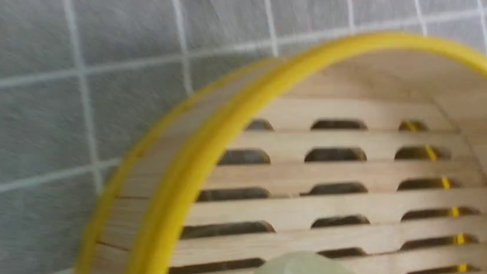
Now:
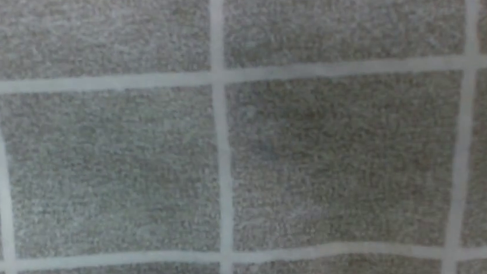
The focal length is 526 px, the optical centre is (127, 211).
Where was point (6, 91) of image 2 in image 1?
out of view
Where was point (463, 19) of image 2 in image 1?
out of view
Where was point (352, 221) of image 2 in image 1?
out of view
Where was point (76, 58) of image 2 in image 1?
out of view
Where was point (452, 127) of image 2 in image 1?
out of view
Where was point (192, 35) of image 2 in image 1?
out of view
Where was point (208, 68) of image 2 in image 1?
out of view
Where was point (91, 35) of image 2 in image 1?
out of view
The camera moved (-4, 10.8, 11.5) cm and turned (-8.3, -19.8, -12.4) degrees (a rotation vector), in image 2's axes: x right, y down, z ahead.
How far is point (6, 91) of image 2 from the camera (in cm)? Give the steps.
Same point in image 1: out of view, so can't triangulate
Estimated depth ≈ 10.9 cm
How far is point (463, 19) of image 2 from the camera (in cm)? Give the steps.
Same point in image 1: out of view, so can't triangulate
Estimated depth ≈ 10.8 cm
